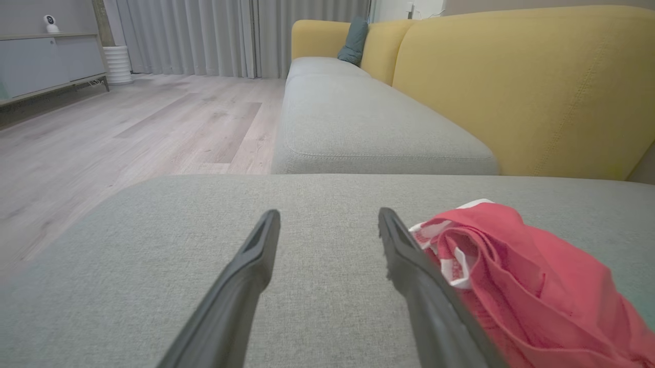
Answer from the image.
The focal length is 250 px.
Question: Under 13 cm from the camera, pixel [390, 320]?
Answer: No

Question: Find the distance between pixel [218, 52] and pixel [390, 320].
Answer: 379.5 cm

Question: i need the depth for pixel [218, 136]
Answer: 147.7 cm

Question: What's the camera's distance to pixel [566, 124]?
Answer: 51.5 cm

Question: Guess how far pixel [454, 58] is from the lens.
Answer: 88.0 cm

